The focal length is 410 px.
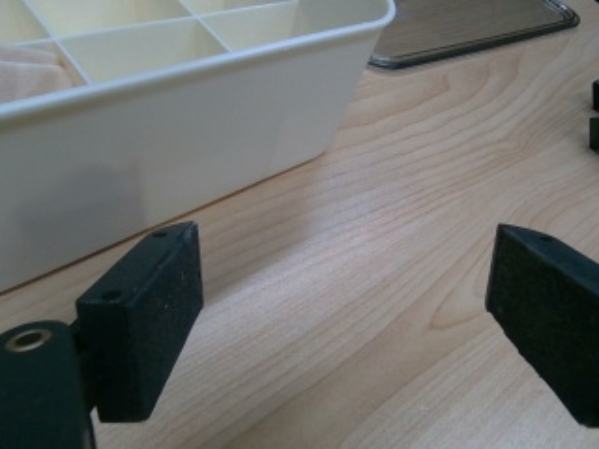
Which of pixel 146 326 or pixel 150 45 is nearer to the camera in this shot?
pixel 146 326

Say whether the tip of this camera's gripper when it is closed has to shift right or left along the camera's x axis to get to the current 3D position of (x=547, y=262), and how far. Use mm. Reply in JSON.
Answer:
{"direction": "right", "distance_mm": 37}

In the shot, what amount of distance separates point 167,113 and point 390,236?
0.12 meters

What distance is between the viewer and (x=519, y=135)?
0.27 meters

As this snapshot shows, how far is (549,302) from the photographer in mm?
77

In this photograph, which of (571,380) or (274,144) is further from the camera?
(274,144)

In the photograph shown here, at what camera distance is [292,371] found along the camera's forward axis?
14.7 centimetres

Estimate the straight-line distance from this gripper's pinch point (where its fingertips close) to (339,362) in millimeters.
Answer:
60

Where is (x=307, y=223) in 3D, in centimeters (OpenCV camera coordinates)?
(0.4, 0.0, 18.8)

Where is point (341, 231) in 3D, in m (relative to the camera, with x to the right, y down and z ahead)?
(0.020, 0.003, 0.189)

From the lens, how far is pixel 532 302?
0.08 m

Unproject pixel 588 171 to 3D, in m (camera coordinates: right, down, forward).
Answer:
(0.190, -0.035, 0.262)

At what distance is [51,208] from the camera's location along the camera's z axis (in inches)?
4.85

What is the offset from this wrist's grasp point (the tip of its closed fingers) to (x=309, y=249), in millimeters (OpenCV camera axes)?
(-7, 4, 66)

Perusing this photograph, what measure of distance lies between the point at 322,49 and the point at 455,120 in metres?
0.15

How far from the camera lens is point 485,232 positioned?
0.21 m

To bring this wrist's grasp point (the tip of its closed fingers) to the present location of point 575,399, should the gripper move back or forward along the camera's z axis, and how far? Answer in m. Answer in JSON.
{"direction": "back", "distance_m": 0.042}

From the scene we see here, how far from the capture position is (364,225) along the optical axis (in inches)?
7.64

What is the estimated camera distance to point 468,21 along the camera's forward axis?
35.3 cm

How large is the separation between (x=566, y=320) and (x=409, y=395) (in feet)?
0.30

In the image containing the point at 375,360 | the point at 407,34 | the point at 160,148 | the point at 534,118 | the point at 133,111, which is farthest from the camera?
the point at 407,34

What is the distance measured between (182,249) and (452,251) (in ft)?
0.48

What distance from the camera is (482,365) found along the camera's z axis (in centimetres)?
16.5

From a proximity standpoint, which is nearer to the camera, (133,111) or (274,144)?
(133,111)

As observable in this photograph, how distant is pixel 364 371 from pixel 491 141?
0.18 metres

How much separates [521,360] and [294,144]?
135mm

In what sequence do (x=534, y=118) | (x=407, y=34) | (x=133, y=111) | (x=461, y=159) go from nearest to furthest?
(x=133, y=111)
(x=461, y=159)
(x=534, y=118)
(x=407, y=34)
